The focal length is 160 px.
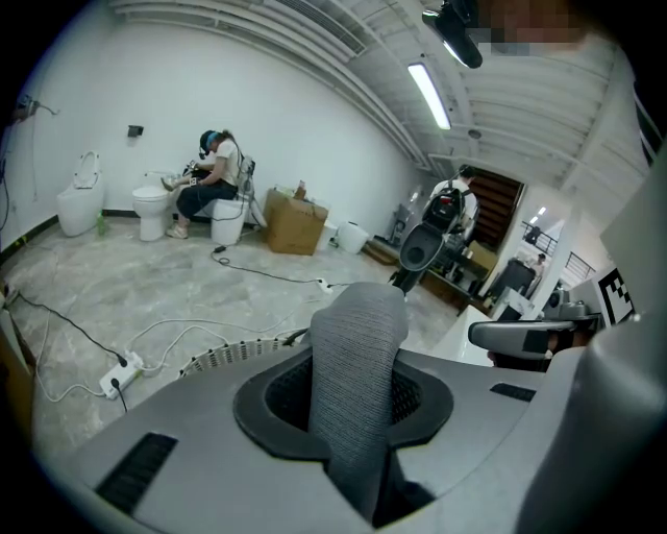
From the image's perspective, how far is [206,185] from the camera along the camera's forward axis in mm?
1101

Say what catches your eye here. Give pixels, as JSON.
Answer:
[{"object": "cloth", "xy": [359, 355]}]

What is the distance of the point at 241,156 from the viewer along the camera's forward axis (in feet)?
3.821

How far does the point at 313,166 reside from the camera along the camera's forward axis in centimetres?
218.9

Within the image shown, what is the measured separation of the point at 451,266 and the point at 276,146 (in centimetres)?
335.9

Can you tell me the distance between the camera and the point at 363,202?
10.456 ft

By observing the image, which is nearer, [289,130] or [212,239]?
[212,239]

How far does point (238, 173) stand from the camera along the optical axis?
3.959ft

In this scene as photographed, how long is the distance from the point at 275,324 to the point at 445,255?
8.483 ft

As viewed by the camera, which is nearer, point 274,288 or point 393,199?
point 274,288

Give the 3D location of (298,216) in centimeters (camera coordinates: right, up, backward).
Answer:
(-44.9, 57.5, -167.9)

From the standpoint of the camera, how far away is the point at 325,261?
2.112 meters

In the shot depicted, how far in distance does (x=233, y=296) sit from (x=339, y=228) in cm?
246.8

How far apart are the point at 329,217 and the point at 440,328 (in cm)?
251.4

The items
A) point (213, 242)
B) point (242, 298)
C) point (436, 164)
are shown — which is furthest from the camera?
point (436, 164)

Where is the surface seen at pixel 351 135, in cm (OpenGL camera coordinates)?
(22.2, 228.0, -222.1)

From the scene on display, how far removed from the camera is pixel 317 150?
2.081 m

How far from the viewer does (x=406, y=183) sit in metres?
3.708
